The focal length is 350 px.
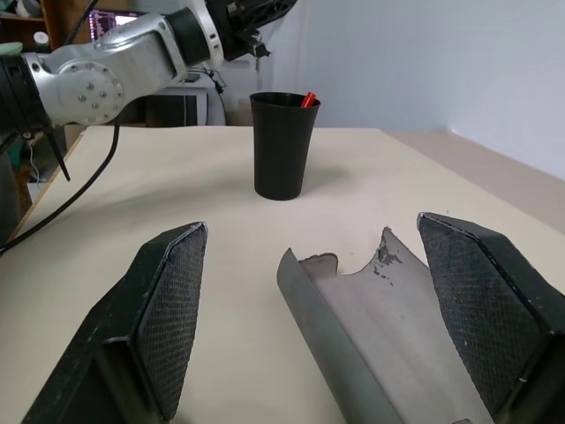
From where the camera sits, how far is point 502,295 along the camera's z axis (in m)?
0.065

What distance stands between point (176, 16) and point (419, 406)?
0.347 metres

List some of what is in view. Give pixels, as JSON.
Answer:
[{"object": "lit screen", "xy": [111, 19]}]

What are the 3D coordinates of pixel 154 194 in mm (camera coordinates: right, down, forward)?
(-143, -19, 397)

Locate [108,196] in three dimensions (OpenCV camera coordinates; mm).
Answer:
(-190, -16, 385)

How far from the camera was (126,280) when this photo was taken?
0.214ft

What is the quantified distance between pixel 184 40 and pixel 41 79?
0.386 feet

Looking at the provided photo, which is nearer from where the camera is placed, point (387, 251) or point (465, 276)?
point (465, 276)

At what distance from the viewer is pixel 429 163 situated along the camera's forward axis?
58.4cm

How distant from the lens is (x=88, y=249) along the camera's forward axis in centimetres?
30.4

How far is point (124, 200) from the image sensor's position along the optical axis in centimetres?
38.0

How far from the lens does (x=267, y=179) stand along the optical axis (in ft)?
1.333

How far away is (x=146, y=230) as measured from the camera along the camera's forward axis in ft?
1.097

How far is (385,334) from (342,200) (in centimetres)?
21.0

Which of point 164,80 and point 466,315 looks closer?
point 466,315

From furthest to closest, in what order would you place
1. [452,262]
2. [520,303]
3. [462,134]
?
[462,134] → [452,262] → [520,303]

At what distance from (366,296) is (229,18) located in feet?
0.882

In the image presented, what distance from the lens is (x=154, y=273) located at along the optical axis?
6.6 cm
